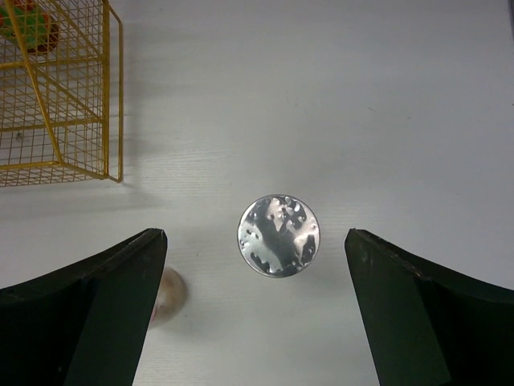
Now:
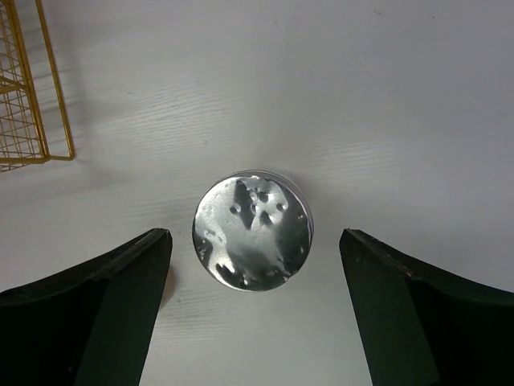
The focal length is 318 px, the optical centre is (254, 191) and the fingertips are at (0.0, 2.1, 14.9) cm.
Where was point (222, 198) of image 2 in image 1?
[261, 208]
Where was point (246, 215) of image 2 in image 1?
[276, 221]
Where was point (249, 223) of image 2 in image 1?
[278, 227]
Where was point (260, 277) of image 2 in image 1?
[282, 267]
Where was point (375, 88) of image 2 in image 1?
[367, 161]
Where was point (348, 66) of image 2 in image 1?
[348, 142]
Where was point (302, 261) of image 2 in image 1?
[310, 259]
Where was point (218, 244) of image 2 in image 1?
[255, 240]
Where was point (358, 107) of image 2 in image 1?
[353, 173]
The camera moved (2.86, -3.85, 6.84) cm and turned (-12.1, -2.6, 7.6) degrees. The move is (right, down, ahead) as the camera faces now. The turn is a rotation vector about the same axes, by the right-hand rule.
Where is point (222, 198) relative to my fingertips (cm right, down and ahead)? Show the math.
Same point in image 1: (261, 208)
Lens distortion: small
With the camera's turn undone = (261, 208) rotated by (12.1, 2.6, -7.6) degrees = (273, 138)
Parallax in y = 138 - 198 = -60 px
Pixels from centre = 138 - 191 = -53 px
Depth = (focal length * move down - pixels from centre * move ahead) / parallax = (318 * (-3.85) - (-53) * 6.84) / (-60) = (-1224.3 - (-362.52)) / (-60) = -861.78 / (-60) = 14.4 cm
Right of the camera = (x - centre x) * depth / focal length = (222 - 254) * 14.4 / 318 = -1.4 cm
Down from the camera = (y - centre y) * depth / focal length = (198 - 191) * 14.4 / 318 = 0.3 cm
From the fingertips = (right, down, depth) - fingertips = (-1.4, 0.3, 14.4) - (0.0, 2.1, 14.9) = (-1.4, -1.8, -0.5) cm
If I closed now, would that point be between the fingertips? maybe
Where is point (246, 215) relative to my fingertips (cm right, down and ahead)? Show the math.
Same point in image 1: (276, 221)
Lens distortion: small
With the camera's turn undone = (276, 221) rotated by (12.1, 2.6, -7.6) degrees = (290, 150)
Parallax in y = 150 - 215 = -65 px
Pixels from centre = 150 - 191 = -41 px
Depth = (focal length * move down - pixels from centre * move ahead) / parallax = (318 * (-3.85) - (-41) * 6.84) / (-65) = (-1224.3 - (-280.44)) / (-65) = -943.86 / (-65) = 14.5 cm
Right of the camera = (x - centre x) * depth / focal length = (246 - 254) * 14.5 / 318 = -0.4 cm
Down from the camera = (y - centre y) * depth / focal length = (215 - 191) * 14.5 / 318 = 1.1 cm
From the fingertips = (right, down, depth) - fingertips = (-0.4, 1.1, 14.5) - (0.0, 2.1, 14.9) = (-0.4, -1.0, -0.4) cm
If I closed now, would that point be between the fingertips? yes
